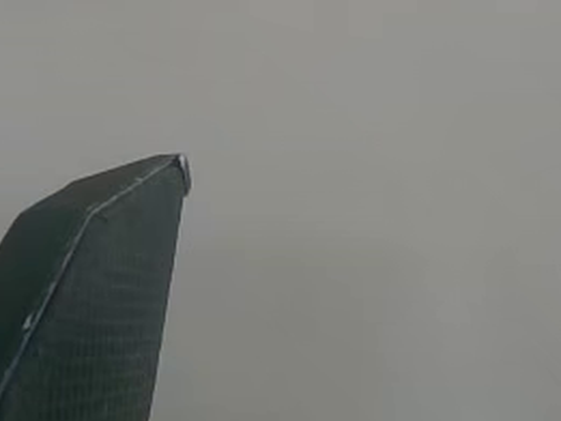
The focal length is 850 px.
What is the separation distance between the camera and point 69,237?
0.246ft

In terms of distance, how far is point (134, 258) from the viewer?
8.7 centimetres

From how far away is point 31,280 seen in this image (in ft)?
0.23

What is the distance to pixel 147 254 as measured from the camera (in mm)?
92

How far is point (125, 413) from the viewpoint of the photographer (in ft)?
0.27

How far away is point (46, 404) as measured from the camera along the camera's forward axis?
68 millimetres

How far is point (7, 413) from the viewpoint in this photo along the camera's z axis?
0.06 meters
